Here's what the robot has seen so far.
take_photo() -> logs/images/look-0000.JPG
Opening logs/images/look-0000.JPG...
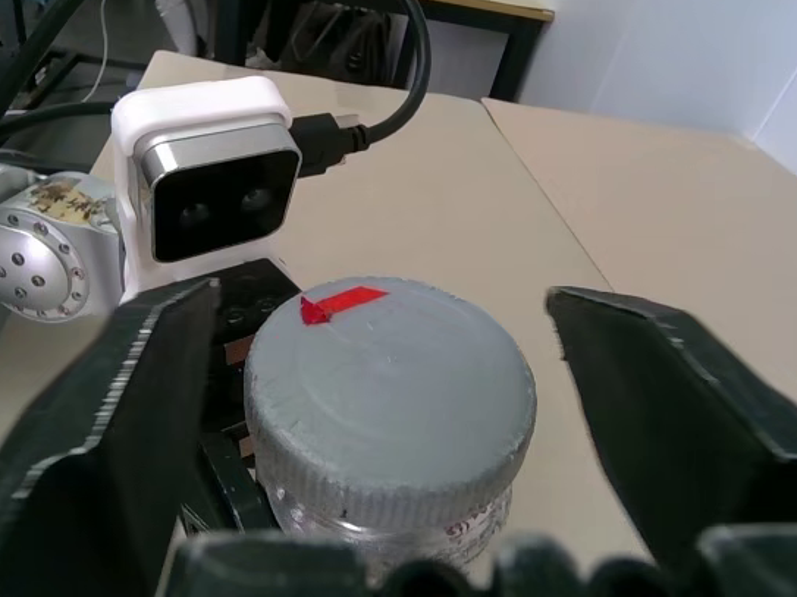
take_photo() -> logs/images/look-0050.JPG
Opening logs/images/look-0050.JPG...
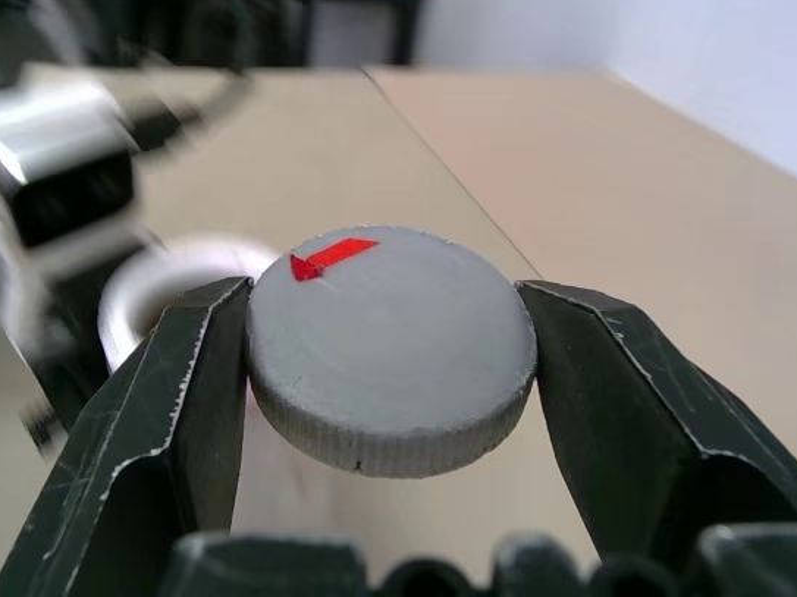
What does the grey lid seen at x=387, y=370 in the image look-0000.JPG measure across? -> Around 5 centimeters, I'd say.
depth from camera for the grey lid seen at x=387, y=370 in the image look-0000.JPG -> It's roughly 10 centimeters from the lens.
